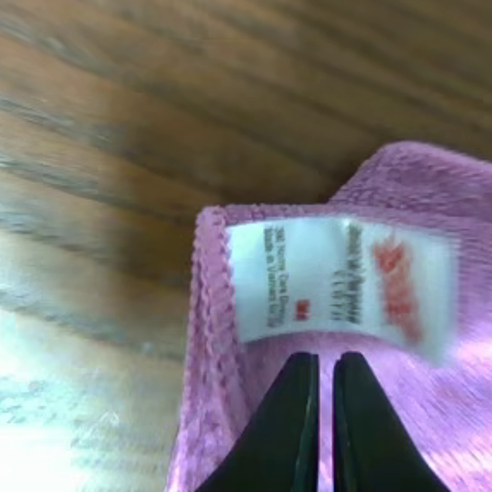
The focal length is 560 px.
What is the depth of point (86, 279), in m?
0.108
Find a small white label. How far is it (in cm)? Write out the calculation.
Location: (336, 274)
Opposite edges: (336, 328), (348, 217)
Size in pixels = √((348 − 336)² + (328 − 217)²) = 112 px
Real size ≈ 2.4 cm
Depth = focal length × real size / size in pixels = 560 × 2.4 / 112 = 12.0 cm
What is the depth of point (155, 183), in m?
0.110
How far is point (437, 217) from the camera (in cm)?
12.6
